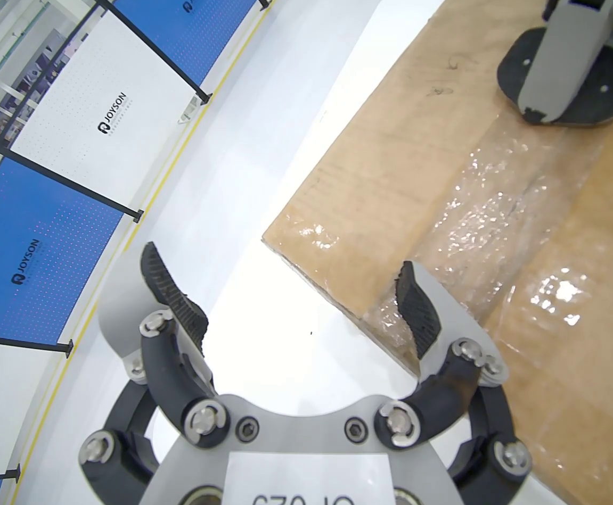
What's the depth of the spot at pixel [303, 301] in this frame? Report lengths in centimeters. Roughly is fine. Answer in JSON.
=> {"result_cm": 33}
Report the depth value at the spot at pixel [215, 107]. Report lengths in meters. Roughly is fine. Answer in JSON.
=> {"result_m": 2.39}
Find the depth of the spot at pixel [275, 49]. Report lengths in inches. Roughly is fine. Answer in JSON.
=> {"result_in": 86}
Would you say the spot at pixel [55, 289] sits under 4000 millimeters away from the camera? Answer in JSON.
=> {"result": true}
